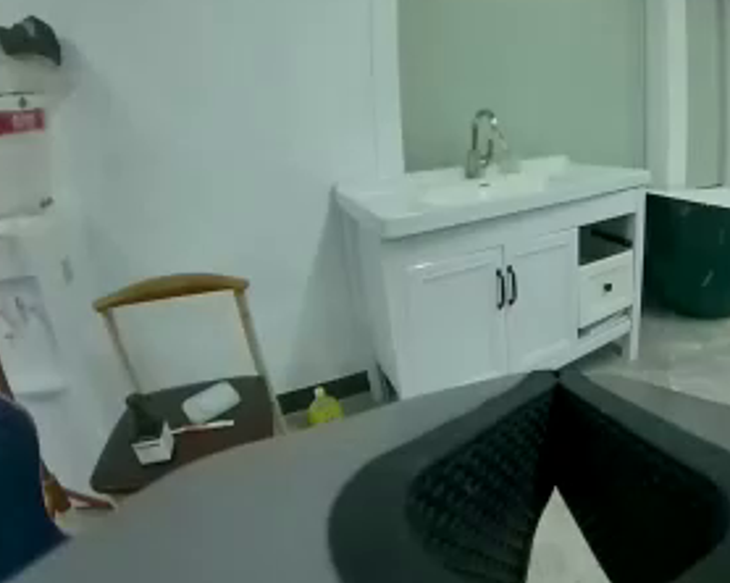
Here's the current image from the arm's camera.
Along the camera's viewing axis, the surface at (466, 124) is 153.8 centimetres out.
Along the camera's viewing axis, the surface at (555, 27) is 145.9 centimetres out.
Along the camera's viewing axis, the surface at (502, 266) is 110.2 centimetres out.
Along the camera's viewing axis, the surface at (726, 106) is 192.1 centimetres out.
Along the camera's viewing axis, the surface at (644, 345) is 149.1 centimetres out.
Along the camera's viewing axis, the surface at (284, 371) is 159.9 centimetres out.
